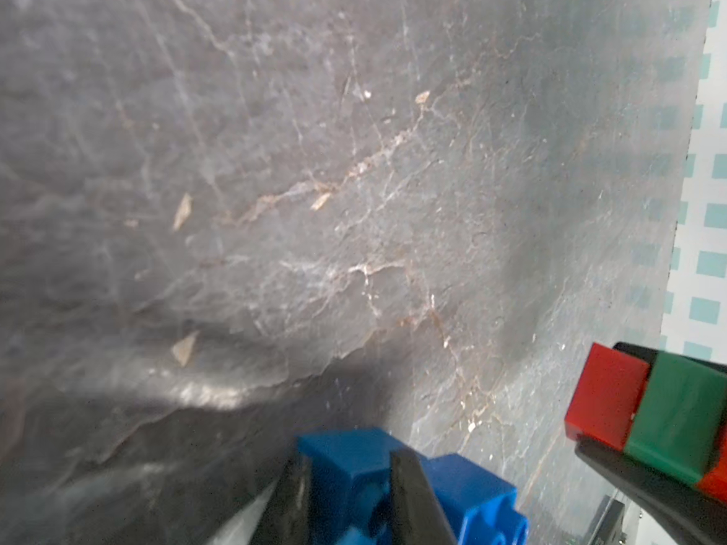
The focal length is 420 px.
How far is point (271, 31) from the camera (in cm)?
8.4
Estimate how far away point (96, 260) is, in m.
0.07
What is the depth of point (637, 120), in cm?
31.2
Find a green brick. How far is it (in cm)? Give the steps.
Position in the image: (679, 417)
Edge pixels: (661, 471), (698, 364)
Span in pixels = sqrt((698 - 661)^2 + (471 - 364)^2) = 113 px
True span: about 3.4 cm
Distance from the camera = focal length * true span / span in pixels = 420 * 3.4 / 113 = 12.6 cm
